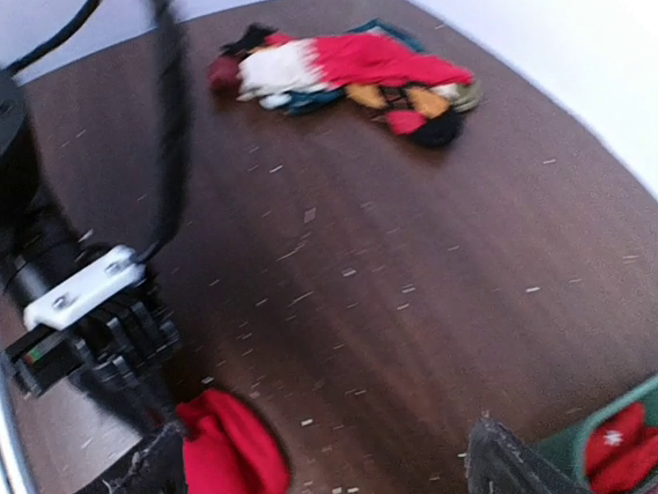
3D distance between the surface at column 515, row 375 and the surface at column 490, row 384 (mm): 23
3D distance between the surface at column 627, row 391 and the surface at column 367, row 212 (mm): 284
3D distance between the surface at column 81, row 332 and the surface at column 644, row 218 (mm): 533
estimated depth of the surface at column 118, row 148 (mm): 357
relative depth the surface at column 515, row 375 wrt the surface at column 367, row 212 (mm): -71
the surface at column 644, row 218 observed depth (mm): 368
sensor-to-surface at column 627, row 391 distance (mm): 256
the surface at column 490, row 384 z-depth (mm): 260
